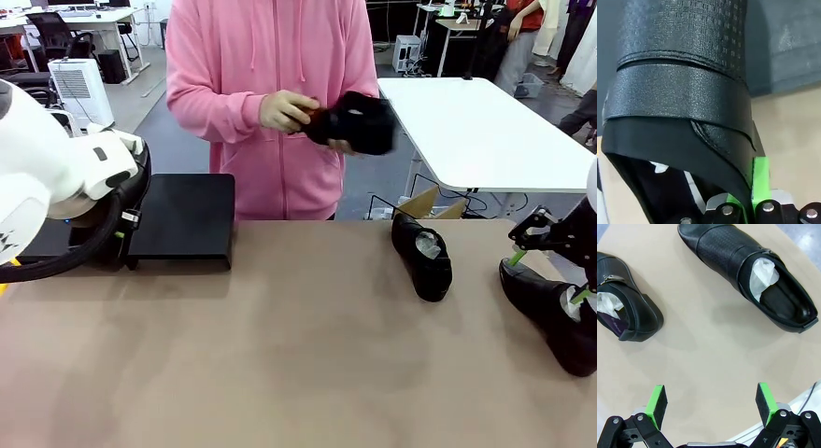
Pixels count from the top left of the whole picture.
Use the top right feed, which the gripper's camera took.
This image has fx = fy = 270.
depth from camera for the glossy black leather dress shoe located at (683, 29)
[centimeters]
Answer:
10.5 cm.
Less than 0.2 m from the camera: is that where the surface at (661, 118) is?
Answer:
Yes.
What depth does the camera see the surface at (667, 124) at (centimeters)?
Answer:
9.9 cm.
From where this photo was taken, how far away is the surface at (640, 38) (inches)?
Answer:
4.2 in.
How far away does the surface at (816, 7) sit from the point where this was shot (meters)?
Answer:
0.262 m.
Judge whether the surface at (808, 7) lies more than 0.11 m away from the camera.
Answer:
Yes.
